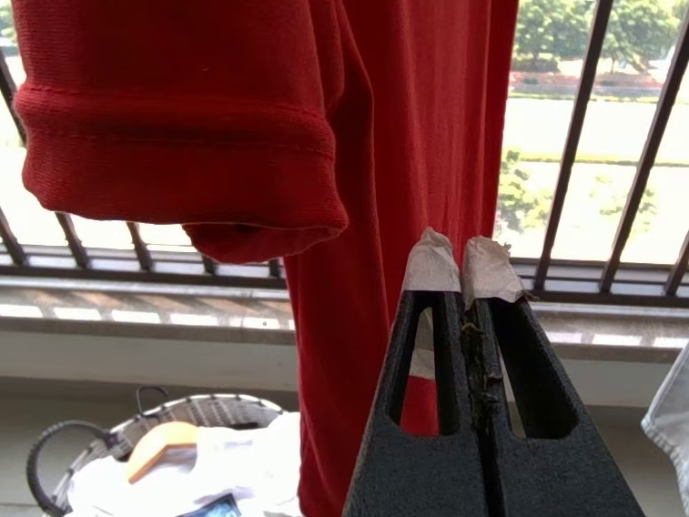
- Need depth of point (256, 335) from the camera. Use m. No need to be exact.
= 1.20
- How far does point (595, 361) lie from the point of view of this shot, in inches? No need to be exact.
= 43
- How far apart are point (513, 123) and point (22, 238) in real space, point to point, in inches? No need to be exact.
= 41
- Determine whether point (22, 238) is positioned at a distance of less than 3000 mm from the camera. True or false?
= True
